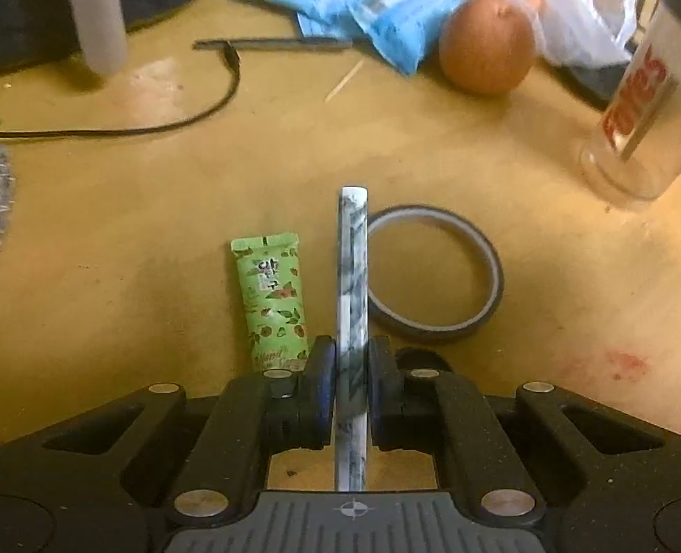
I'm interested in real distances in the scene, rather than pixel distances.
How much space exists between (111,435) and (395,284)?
0.168 metres

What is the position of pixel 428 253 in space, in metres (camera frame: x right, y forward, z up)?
(0.046, 0.239, 0.012)

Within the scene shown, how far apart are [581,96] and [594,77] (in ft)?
0.079

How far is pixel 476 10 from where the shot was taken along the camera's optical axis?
0.871 ft

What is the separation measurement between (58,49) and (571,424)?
36.4 cm

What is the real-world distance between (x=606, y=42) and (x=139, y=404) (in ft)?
1.245

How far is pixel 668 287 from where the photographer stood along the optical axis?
0.247 metres

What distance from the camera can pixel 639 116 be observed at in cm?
22.8

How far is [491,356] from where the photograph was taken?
0.218 metres

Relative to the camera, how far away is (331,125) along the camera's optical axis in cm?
27.1

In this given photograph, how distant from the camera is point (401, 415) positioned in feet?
0.297

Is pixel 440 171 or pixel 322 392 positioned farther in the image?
pixel 440 171

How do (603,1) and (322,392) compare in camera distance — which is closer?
(322,392)

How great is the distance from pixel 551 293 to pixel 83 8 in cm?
31.0

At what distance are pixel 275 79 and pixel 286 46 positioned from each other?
33 millimetres

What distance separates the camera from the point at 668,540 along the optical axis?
4.3 centimetres

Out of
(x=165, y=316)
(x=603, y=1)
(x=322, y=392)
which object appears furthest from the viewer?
(x=603, y=1)

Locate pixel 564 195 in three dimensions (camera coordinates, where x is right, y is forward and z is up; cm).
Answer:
(14.5, 27.1, 4.9)

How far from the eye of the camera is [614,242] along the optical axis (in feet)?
0.850

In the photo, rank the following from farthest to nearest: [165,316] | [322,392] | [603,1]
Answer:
[603,1]
[165,316]
[322,392]

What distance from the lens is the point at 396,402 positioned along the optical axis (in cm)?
9.5

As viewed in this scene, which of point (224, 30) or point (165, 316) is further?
point (224, 30)

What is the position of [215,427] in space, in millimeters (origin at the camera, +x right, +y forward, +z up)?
(-23, 79, -28)
